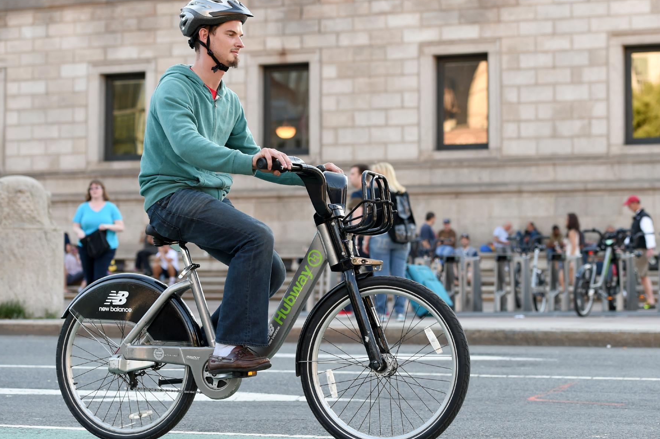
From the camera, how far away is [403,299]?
4.83 meters

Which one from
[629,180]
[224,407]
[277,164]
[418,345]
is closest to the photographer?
[277,164]

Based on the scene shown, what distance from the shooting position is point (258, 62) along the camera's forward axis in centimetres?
2568

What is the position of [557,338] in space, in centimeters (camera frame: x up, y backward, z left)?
(-129, -1197, -246)

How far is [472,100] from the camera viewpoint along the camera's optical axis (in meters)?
24.5

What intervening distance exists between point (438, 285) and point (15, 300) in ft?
17.7

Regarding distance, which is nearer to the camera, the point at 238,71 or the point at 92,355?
the point at 92,355

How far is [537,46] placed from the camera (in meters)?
23.6

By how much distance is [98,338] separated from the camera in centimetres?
531

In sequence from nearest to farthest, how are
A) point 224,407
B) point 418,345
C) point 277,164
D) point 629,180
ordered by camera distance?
point 277,164
point 418,345
point 224,407
point 629,180

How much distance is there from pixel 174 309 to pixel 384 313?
968 mm

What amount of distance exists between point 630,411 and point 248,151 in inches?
112

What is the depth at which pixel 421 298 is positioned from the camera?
462 cm

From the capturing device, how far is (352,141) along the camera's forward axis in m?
24.8

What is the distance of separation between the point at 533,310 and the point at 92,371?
12055 mm

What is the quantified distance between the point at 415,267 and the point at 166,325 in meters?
9.02

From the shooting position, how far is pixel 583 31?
2329cm

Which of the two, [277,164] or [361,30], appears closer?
[277,164]

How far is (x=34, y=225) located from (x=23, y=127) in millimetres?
14592

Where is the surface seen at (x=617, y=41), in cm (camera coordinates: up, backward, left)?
(372, -2321, -602)

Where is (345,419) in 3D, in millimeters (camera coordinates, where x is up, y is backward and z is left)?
(-879, -4854, -70)

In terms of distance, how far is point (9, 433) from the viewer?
5503mm

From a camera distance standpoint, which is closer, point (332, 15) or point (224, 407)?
point (224, 407)
